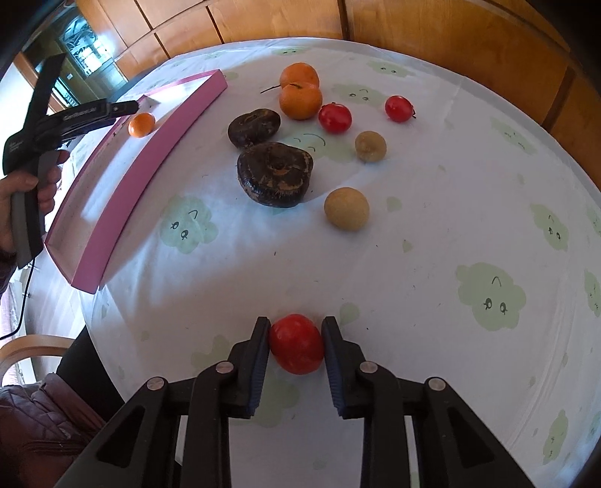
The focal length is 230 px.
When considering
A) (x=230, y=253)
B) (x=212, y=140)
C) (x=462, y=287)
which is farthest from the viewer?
(x=212, y=140)

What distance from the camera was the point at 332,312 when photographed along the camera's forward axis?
127 millimetres

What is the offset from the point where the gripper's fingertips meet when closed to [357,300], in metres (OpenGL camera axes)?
(0.034, 0.014, 0.002)

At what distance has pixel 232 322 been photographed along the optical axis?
0.441 ft

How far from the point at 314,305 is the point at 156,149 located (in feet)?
0.690

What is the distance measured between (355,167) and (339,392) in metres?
0.147

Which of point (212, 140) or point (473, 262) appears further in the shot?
point (212, 140)

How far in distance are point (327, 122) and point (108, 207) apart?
0.203 metres

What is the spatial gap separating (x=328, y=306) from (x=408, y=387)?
0.221 ft

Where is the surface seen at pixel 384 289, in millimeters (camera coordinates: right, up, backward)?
(51, -16, -126)

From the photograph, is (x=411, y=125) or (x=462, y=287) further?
(x=411, y=125)

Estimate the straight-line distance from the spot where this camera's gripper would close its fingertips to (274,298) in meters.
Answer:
0.021

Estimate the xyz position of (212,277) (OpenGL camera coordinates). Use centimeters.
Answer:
(-5.6, -1.1, -14.7)

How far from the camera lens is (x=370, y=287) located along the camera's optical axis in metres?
0.128

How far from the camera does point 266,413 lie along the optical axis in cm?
11.2

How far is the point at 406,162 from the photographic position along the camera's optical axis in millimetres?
152

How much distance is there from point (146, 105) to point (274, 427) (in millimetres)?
478

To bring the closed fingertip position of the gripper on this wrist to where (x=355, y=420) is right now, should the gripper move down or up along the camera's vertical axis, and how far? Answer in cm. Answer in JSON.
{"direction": "down", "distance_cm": 5.2}

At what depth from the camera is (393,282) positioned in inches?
4.97

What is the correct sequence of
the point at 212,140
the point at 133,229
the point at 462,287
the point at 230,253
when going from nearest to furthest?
the point at 462,287, the point at 230,253, the point at 133,229, the point at 212,140

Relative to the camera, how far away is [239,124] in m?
0.167

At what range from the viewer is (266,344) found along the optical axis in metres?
0.105

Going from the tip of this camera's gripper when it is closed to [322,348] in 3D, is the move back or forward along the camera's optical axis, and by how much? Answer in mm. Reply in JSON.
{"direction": "back", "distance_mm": 21}

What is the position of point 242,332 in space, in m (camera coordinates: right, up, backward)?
(-0.032, -0.042, -0.131)

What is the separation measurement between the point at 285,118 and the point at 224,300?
17.3 cm

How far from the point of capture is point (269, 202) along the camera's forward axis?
0.143 m

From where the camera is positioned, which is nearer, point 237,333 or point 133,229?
point 237,333
